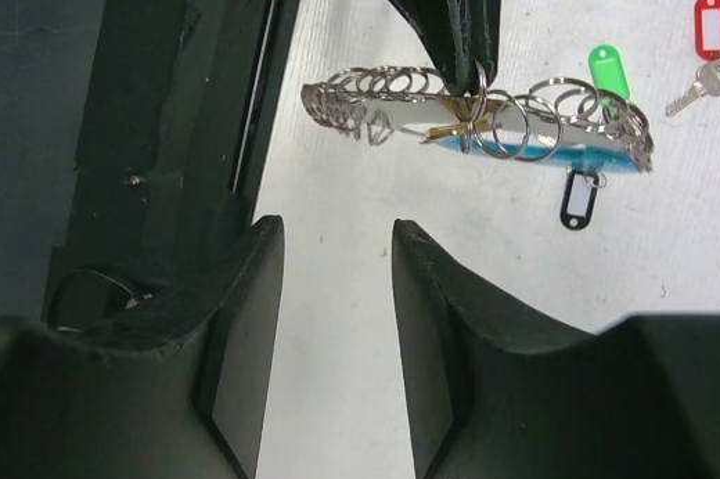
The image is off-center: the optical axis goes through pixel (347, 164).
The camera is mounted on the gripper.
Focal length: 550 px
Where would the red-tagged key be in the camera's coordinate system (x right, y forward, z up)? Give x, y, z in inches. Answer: (10.5, 15.5, 4.5)
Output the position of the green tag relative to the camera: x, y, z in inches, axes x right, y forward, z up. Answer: (7.6, 15.8, 2.8)
